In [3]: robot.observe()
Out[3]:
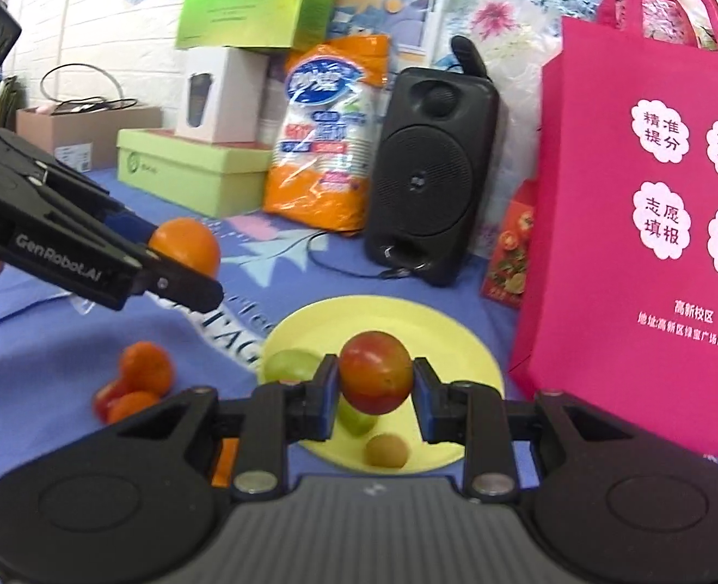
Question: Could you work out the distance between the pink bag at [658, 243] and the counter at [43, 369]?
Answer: Roughly 50.4 cm.

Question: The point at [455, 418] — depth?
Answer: 9.6 cm, roughly.

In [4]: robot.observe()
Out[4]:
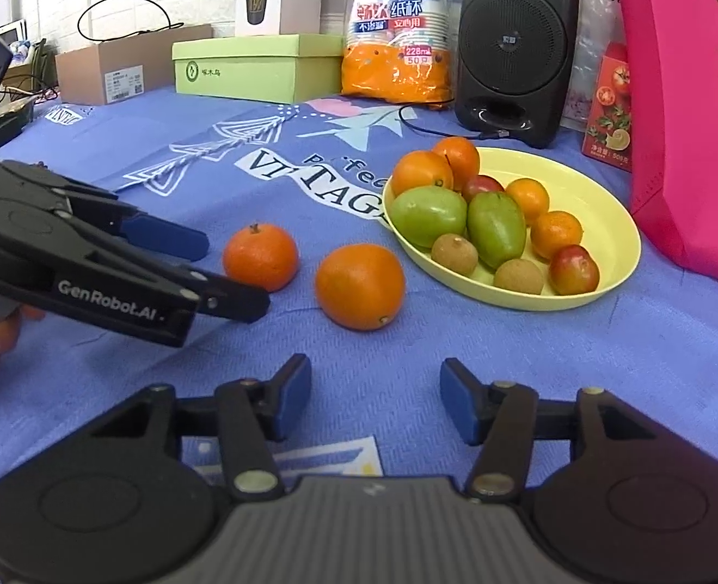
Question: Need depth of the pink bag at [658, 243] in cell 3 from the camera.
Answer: It's about 27.1 cm away.

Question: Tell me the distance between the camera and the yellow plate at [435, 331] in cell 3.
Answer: I'd say 35.6 cm.

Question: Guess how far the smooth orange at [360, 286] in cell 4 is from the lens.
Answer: I'd say 17.8 cm.

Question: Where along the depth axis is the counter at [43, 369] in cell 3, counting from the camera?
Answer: It's 23.6 cm away.

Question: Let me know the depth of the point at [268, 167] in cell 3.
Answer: The depth is 54.8 cm.

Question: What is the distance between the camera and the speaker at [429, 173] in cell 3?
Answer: Roughly 40.2 cm from the viewpoint.

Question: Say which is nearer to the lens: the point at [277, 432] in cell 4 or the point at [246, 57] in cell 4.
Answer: It looks like the point at [277, 432] in cell 4 is nearer.

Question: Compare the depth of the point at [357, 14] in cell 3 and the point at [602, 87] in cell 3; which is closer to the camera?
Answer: The point at [602, 87] in cell 3 is nearer the lens.

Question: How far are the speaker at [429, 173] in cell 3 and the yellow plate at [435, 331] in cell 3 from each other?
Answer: About 16.4 cm apart.

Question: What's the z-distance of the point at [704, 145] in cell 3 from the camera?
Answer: Close to 26.5 cm.

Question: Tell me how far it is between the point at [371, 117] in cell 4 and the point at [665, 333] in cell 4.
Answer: Just about 37.2 cm.

